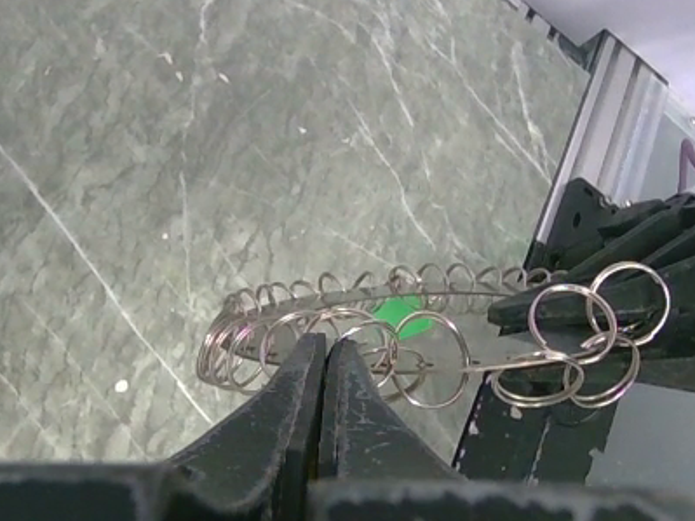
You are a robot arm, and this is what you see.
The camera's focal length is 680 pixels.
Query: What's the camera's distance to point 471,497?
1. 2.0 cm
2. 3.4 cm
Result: 2
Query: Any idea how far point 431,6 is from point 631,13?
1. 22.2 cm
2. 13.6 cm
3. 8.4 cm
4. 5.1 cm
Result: 1
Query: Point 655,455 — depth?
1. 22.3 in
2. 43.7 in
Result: 1
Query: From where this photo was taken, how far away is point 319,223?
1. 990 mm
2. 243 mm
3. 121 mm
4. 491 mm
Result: 4
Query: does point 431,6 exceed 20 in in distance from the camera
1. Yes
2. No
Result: 1
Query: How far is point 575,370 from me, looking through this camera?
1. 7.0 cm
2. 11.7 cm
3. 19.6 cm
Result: 3
